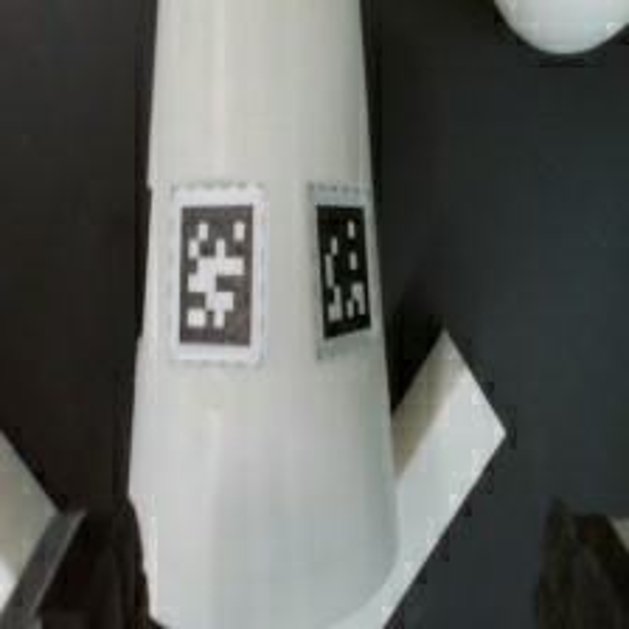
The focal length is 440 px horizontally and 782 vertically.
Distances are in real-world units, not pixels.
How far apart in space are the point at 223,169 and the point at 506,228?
124 mm

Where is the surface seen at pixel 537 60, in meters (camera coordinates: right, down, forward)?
(0.086, -0.055, 0.176)

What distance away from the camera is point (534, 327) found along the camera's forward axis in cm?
19.0

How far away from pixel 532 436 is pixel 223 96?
15.7cm

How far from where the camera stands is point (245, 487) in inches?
4.36

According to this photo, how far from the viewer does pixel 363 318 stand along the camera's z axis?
128mm

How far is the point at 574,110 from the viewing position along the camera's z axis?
17.8 centimetres

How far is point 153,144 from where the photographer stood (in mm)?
129

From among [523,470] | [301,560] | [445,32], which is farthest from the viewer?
[523,470]

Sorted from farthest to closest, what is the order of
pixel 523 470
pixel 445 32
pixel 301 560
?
pixel 523 470, pixel 445 32, pixel 301 560

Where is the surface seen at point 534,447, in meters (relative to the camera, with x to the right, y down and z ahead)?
(0.096, 0.034, 0.197)

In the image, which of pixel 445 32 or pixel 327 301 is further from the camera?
pixel 445 32

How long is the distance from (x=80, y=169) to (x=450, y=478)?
162mm

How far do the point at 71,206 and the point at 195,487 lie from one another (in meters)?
0.110

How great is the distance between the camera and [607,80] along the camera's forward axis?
0.177 meters

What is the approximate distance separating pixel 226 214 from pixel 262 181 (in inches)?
0.42

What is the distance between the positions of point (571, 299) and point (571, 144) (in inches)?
1.43

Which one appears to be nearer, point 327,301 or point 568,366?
point 327,301

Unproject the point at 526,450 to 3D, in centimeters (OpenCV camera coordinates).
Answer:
(9.2, 3.5, 19.7)

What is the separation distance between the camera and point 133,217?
0.183 m

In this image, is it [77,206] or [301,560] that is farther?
[77,206]

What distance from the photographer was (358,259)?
128 millimetres

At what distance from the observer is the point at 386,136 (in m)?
0.180
